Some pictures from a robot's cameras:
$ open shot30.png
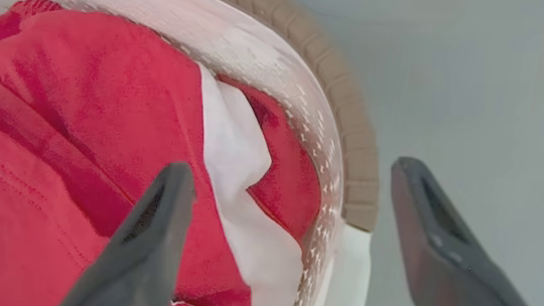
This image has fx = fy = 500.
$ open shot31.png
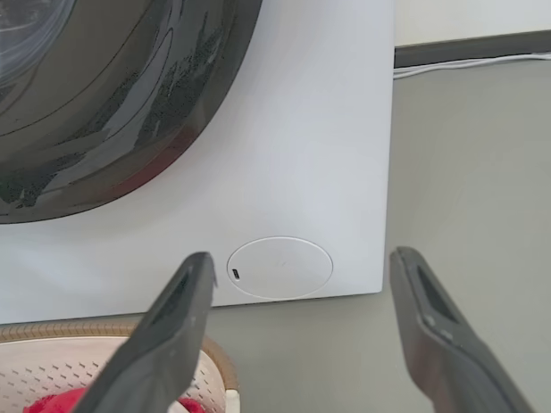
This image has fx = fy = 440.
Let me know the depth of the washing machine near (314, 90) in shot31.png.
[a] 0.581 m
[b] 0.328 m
b
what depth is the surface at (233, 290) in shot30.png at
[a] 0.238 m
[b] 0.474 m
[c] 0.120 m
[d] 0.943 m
a
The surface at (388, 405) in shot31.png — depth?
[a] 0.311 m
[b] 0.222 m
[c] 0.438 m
c
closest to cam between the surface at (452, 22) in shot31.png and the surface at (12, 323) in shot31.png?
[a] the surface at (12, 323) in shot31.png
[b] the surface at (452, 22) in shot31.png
a
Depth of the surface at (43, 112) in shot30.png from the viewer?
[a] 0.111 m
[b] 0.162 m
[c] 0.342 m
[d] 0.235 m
d
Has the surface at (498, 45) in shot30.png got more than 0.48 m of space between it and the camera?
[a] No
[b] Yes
a
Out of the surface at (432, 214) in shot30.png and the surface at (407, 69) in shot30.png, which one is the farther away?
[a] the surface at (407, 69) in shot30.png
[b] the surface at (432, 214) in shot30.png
a
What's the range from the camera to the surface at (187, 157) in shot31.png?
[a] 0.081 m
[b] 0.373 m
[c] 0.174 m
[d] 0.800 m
b
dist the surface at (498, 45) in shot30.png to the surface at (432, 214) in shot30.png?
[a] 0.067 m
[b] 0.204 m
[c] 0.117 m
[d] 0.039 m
b
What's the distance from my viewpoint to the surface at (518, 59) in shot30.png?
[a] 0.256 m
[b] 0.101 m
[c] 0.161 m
a
